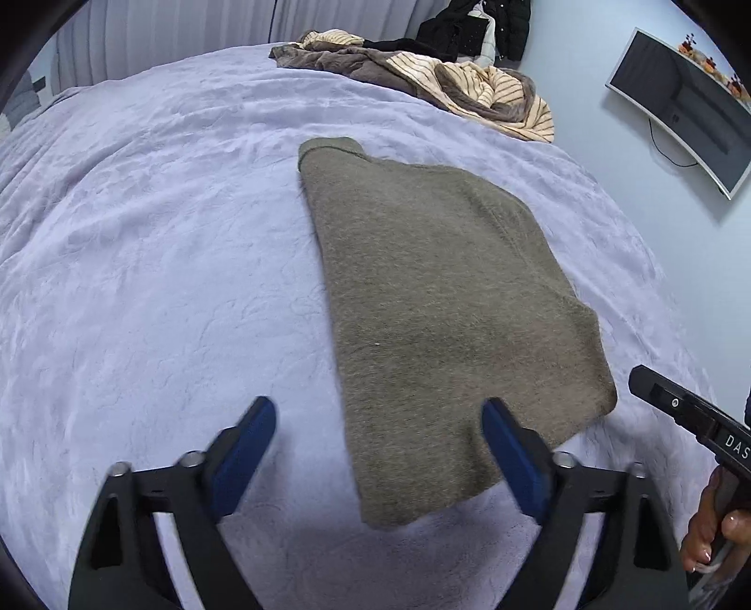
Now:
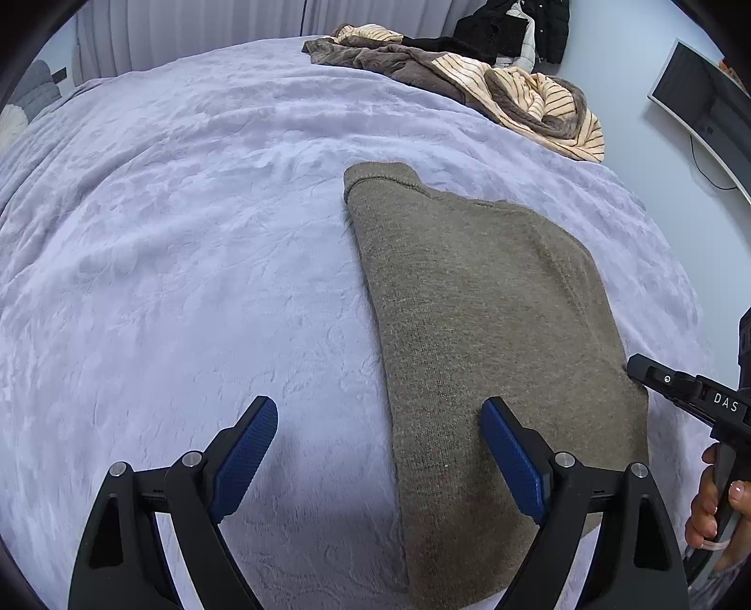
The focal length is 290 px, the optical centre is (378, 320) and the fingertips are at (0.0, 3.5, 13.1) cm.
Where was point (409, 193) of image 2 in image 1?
[351, 158]
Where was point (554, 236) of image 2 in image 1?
[486, 189]
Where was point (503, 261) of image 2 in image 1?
[435, 206]
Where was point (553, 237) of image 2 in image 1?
[485, 189]
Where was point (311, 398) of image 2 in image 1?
[265, 318]
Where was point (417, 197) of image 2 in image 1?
[360, 162]
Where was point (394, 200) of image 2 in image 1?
[337, 162]
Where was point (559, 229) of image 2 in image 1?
[496, 187]
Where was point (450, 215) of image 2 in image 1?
[388, 174]
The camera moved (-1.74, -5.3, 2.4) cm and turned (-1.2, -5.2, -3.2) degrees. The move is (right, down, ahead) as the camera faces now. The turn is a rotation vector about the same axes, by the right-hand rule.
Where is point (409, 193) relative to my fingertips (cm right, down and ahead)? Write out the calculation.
Match in image 1: (351, 158)
Lens distortion: too large to triangulate
Estimated depth ≈ 19.5 cm
Right of the camera ≈ 2.3 cm
Down from the camera ≈ -9.2 cm
Offset = (right, down, depth) - fingertips = (2.3, -9.2, 19.5) - (0.0, 3.5, 13.1) = (2.3, -12.7, 6.4) cm
Is that point where the fingertips would close? no
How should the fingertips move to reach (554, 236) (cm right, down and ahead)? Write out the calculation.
Match in image 1: (486, 189)
Lens distortion: too large to triangulate
Estimated depth ≈ 21.4 cm
Right of the camera ≈ 15.5 cm
Down from the camera ≈ -7.4 cm
Offset = (right, down, depth) - fingertips = (15.5, -7.4, 21.4) - (0.0, 3.5, 13.1) = (15.5, -10.9, 8.3) cm
Is that point where the fingertips would close? no
